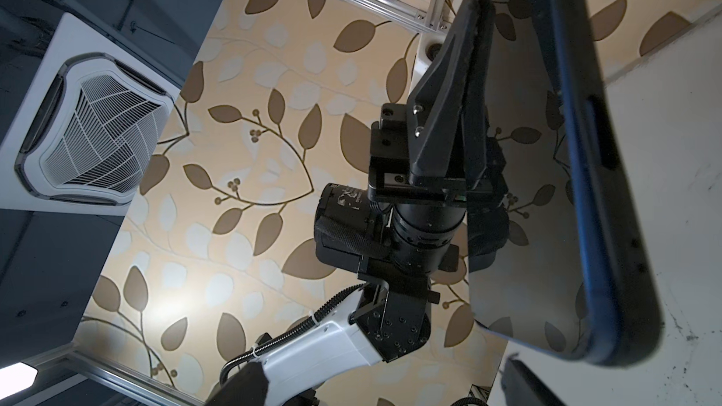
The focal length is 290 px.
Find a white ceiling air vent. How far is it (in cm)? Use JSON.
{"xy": [73, 155], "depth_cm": 163.3}
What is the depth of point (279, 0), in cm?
76.9
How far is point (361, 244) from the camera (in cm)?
25.6
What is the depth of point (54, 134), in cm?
151.0
